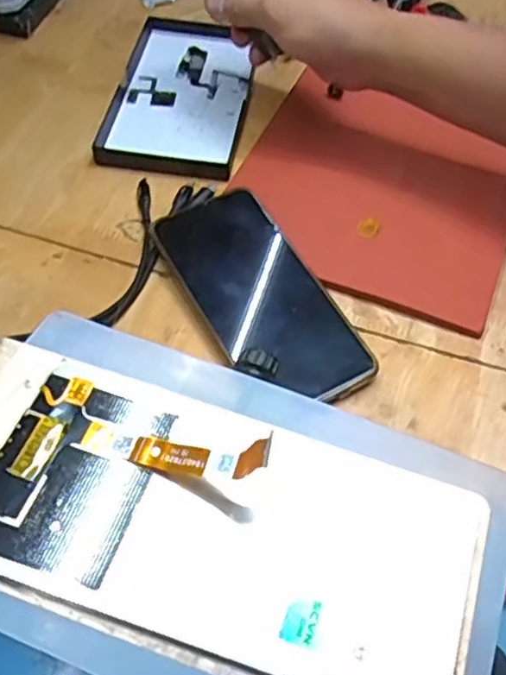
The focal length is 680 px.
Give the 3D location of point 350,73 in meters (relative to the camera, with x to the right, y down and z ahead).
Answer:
(0.065, -0.177, 0.448)

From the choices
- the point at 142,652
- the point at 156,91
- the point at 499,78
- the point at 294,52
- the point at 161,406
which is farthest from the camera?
the point at 156,91

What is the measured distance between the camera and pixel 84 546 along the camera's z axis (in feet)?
0.71

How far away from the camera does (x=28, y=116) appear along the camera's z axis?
20.92 inches

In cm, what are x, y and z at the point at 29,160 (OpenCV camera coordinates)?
(-16.3, -13.0, 50.5)

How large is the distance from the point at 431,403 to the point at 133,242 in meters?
0.22

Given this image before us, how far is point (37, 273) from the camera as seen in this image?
449mm

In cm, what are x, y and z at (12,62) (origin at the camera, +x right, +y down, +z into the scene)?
(-19.6, -22.6, 56.2)

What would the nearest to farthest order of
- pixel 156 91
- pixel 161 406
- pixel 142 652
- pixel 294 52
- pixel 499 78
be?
pixel 142 652 → pixel 161 406 → pixel 499 78 → pixel 294 52 → pixel 156 91

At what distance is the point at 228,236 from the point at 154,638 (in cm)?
28.6

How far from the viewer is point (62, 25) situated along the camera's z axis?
0.59 metres

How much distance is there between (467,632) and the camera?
0.21m

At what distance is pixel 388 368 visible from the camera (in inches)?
16.33

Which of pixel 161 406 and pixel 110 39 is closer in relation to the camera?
pixel 161 406

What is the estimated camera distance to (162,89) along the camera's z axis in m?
0.55

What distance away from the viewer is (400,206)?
48.0cm

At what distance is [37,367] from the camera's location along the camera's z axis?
0.25m

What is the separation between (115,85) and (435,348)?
1.094ft

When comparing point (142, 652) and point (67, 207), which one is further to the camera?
point (67, 207)

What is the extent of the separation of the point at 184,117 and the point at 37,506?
1.254 ft

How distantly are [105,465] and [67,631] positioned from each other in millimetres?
50

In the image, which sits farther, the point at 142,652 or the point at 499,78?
the point at 499,78

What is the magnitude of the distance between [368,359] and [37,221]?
0.24 meters
